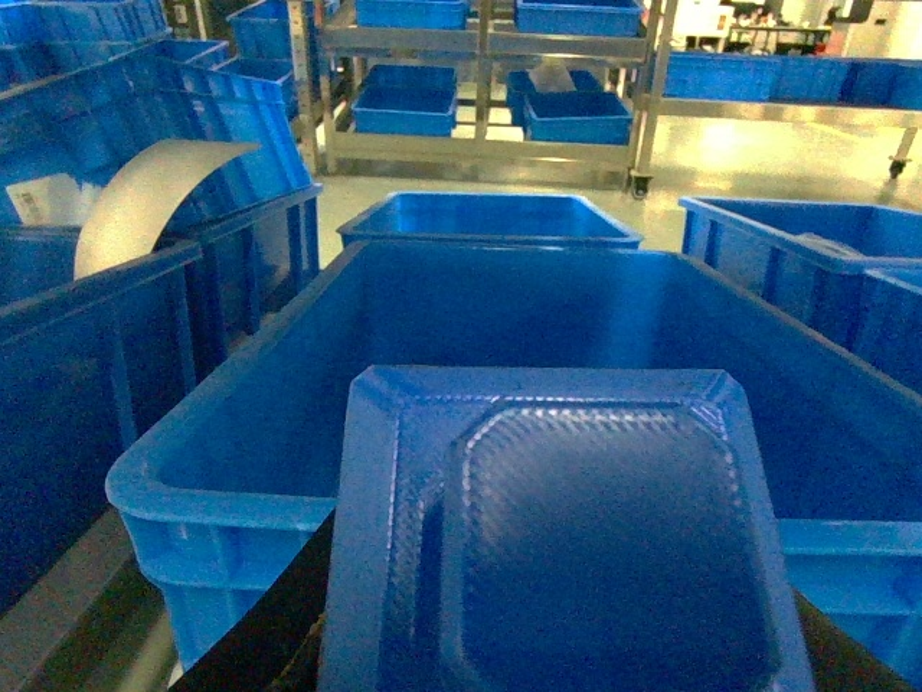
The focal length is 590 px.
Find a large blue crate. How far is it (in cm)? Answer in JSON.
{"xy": [447, 216], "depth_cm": 98.4}
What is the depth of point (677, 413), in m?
0.066
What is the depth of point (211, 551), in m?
0.178
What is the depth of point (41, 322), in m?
0.338
